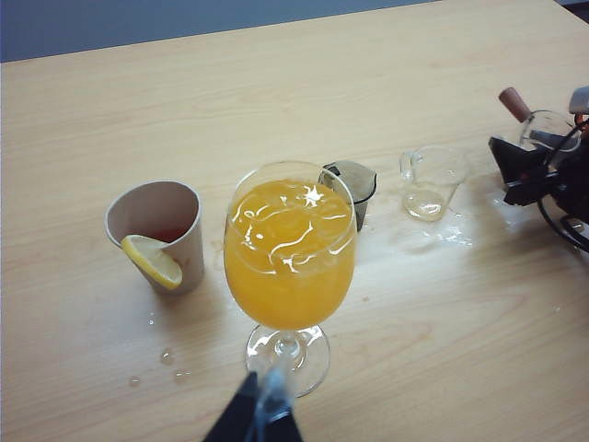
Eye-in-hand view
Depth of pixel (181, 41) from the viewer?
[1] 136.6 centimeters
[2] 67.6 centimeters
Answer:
[2]
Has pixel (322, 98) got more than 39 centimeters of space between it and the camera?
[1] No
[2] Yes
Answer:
[2]
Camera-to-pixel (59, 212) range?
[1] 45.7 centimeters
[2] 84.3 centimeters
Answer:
[1]
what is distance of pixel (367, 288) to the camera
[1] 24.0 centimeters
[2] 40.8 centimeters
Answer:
[2]
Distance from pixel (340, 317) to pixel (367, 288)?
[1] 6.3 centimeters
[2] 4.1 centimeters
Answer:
[2]
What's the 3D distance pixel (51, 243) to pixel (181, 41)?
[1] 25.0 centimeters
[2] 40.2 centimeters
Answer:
[2]
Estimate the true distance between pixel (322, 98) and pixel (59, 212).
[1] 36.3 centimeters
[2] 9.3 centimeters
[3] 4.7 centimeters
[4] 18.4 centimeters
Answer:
[1]
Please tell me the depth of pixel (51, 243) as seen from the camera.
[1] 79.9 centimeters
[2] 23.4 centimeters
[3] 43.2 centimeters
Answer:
[3]
